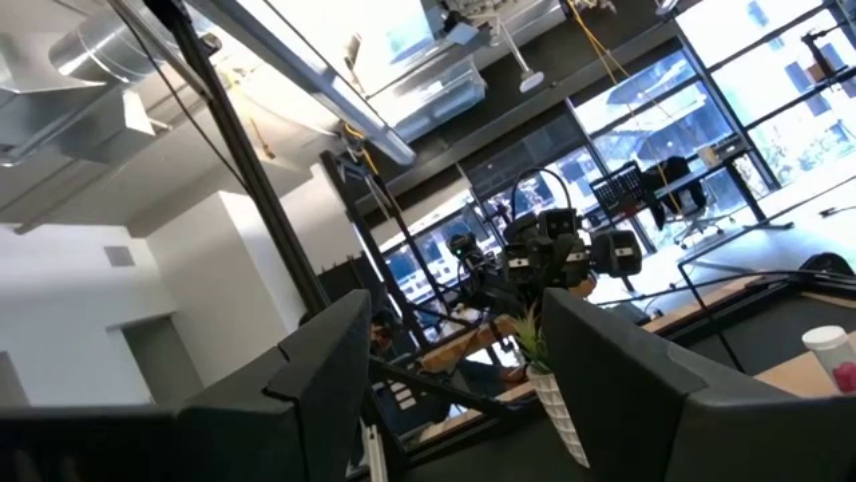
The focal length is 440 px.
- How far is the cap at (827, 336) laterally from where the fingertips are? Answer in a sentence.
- Taken left-right from the claw, the cap at (827, 336) is located 31.8 centimeters right.
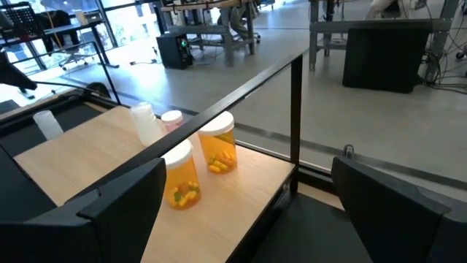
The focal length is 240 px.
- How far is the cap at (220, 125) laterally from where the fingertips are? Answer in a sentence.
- Taken left-right from the claw, the cap at (220, 125) is located 2.4 centimeters left.
